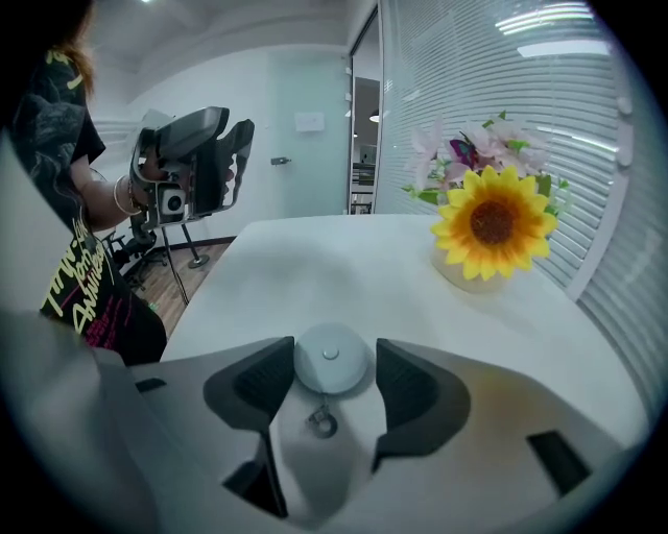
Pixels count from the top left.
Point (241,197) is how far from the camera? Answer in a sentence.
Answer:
Its depth is about 170.5 centimetres.
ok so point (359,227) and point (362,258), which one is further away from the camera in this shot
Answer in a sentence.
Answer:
The more distant is point (359,227).
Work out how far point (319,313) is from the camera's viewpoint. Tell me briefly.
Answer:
14.0 centimetres.
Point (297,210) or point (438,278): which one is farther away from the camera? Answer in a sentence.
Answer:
It's point (297,210).
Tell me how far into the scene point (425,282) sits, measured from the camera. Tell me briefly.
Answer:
17.4 centimetres, roughly.
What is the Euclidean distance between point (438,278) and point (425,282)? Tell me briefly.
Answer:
Estimated: 2.3 centimetres.
